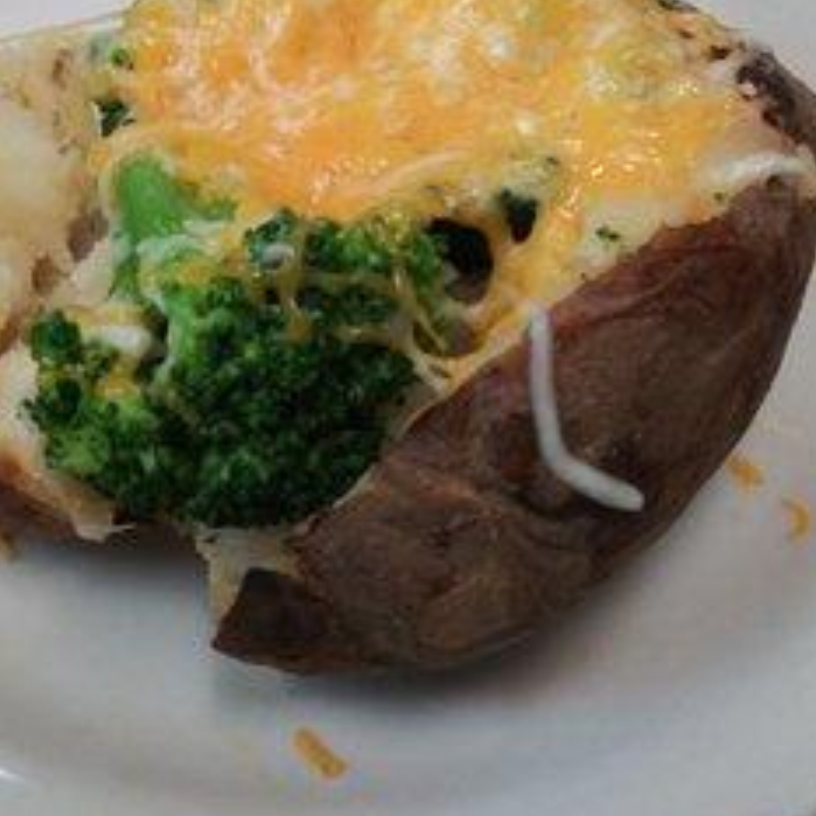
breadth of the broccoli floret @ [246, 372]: 5.5 centimetres
